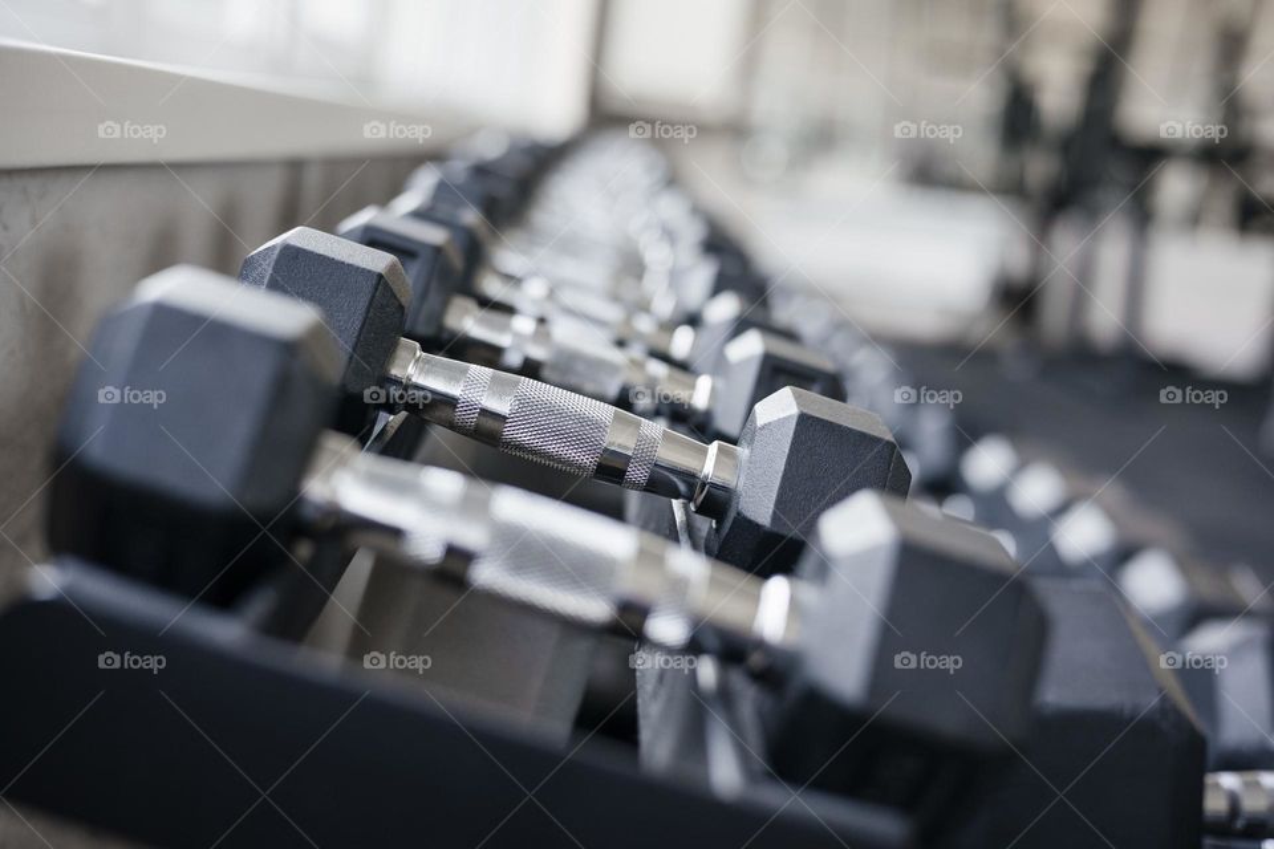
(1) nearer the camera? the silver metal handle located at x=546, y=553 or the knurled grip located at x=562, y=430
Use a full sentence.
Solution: Comparing how far the silver metal handle located at x=546, y=553 and the knurled grip located at x=562, y=430 are from the camera, the nearer is the silver metal handle.
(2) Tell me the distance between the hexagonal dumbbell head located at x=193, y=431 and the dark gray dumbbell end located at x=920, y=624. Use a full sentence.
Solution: From the hexagonal dumbbell head located at x=193, y=431 to the dark gray dumbbell end located at x=920, y=624 it is 18.1 cm.
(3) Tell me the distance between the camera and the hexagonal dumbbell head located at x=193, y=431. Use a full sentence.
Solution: The hexagonal dumbbell head located at x=193, y=431 has a depth from the camera of 38.6 cm.
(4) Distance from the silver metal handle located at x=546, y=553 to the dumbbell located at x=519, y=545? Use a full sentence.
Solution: Taking depth into account, the dumbbell located at x=519, y=545 and the silver metal handle located at x=546, y=553 are 0.7 cm apart.
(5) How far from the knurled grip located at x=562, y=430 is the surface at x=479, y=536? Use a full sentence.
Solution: The surface at x=479, y=536 and the knurled grip located at x=562, y=430 sit about 16.2 cm from each other.
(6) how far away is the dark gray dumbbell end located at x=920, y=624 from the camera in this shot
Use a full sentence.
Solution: The scene depth at the dark gray dumbbell end located at x=920, y=624 is 39.6 cm.
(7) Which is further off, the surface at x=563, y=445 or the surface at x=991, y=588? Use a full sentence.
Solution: Given the surface at x=563, y=445 and the surface at x=991, y=588, the farther one from the lens is the surface at x=563, y=445.
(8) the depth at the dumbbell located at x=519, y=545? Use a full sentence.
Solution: The estimated depth of the dumbbell located at x=519, y=545 from the camera is 41.6 cm.
